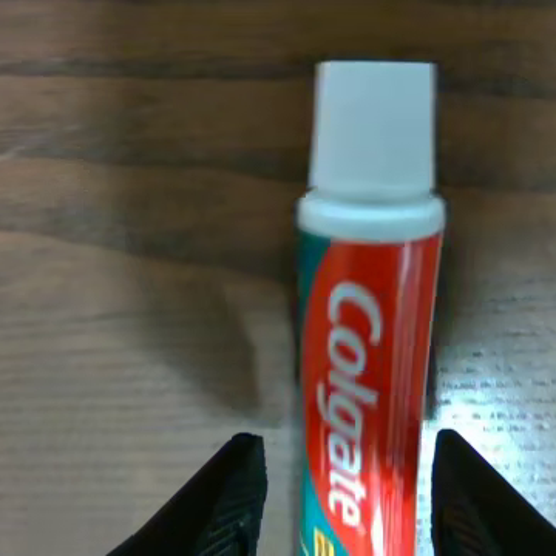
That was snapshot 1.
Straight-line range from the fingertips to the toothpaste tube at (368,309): 3 centimeters.
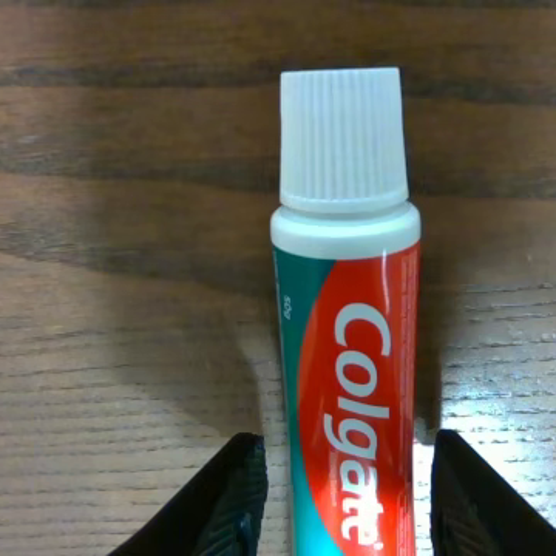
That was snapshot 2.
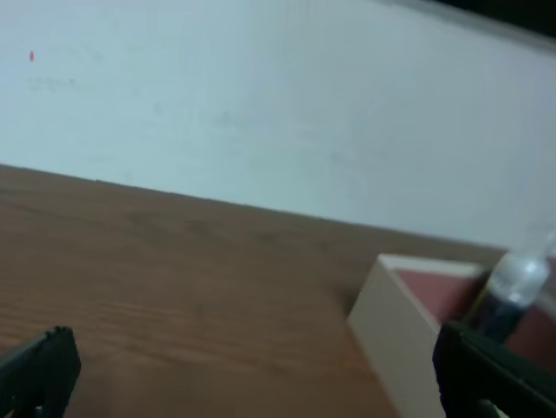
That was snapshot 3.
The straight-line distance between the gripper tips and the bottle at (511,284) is 39 centimeters.
